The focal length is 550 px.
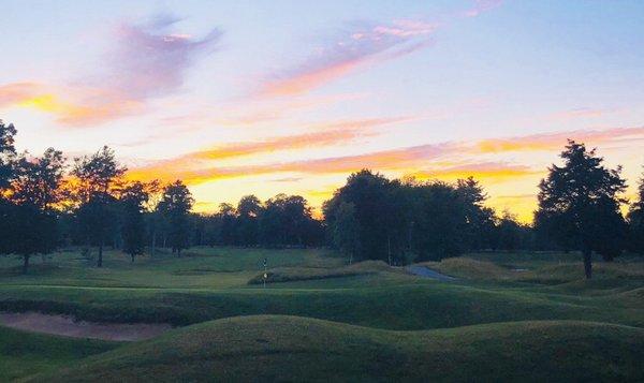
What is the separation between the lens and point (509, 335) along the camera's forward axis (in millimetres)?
25938

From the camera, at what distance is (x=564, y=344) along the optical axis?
24.2 metres

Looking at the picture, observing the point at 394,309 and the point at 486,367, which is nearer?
the point at 486,367

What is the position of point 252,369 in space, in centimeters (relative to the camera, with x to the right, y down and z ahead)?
(-277, 714, 2188)

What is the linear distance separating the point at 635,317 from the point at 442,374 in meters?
16.8

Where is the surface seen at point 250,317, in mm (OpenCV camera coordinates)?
(-3911, 6882, 29922)

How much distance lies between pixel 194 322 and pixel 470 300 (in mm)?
18307

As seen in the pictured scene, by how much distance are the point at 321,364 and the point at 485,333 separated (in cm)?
908

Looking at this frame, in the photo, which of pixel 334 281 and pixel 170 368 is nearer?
pixel 170 368

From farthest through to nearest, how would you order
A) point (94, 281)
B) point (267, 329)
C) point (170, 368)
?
point (94, 281) → point (267, 329) → point (170, 368)

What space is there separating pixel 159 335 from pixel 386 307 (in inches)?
591

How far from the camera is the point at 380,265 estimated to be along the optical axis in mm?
77375

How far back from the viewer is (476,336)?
2639 cm

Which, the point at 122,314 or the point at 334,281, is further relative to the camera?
the point at 334,281

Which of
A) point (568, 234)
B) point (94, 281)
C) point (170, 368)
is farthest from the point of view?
point (568, 234)

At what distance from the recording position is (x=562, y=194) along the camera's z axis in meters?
76.3

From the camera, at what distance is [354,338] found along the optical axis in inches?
1025

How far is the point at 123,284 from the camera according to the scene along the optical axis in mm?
53531

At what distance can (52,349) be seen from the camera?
102ft

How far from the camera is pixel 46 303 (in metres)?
38.1

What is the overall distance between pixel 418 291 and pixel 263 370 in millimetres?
20003

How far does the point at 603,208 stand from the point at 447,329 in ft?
182

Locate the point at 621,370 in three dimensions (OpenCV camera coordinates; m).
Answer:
(12.16, 7.26, 22.12)
